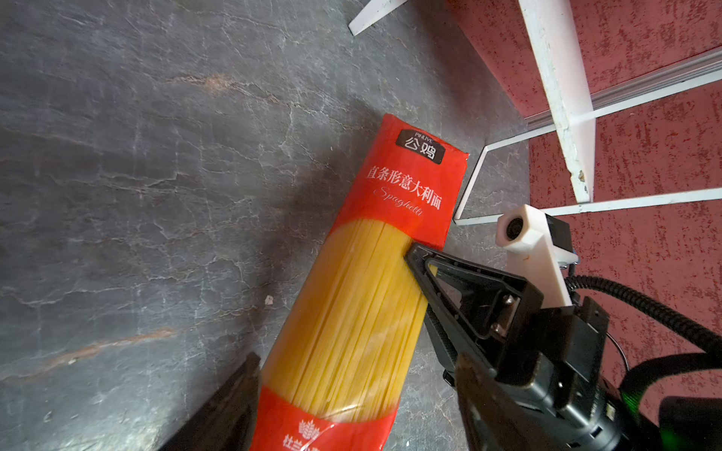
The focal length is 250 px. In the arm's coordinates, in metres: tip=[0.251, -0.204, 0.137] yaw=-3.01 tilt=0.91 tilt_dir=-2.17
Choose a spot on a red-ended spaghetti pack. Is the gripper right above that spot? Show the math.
Red-ended spaghetti pack: pixel (334, 371)
Where the gripper would land: (242, 319)
Gap right in the image: about 0.023 m
Gap up in the image: about -0.017 m
Image right, in the arm's axes = (cos(yaw), sin(yaw)) = (cos(-3.01), sin(-3.01)) = (-0.991, -0.131)
Image up, in the arm's axes = (-sin(yaw), cos(yaw)) = (0.131, -0.991)
Move = gap right * image right + gap up * image up = 0.023 * (-0.991, -0.131) + (-0.017) * (0.131, -0.991) = (-0.025, 0.014) m
Target = tip + move = (0.251, -0.204) + (-0.025, 0.014) = (0.226, -0.190) m
Distance to move = sqrt((-0.025)^2 + 0.014^2) = 0.029 m
Lined up (within 0.02 m)? 0.029 >= 0.02, so no
